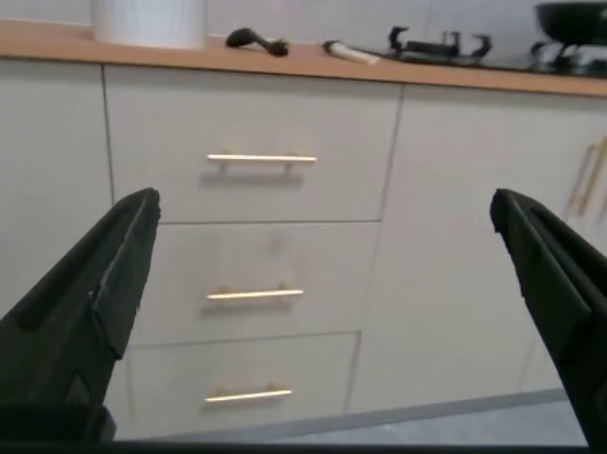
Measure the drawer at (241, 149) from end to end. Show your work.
Actual size: about 39.8 cm
Endpoints: (111, 141), (387, 159)
Size in pixels = sqrt((387 - 111)^2 + (159 - 141)^2) = 277 px
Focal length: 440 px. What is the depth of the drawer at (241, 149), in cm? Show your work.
Distance = focal length * actual size / size in pixels = 440 * 39.8 / 277 = 63.2 cm
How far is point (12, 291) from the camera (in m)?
0.638
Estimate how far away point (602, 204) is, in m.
0.845
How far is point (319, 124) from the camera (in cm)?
63.3
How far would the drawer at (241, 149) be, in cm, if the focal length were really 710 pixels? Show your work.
Distance = focal length * actual size / size in pixels = 710 * 39.8 / 277 = 102.0 cm
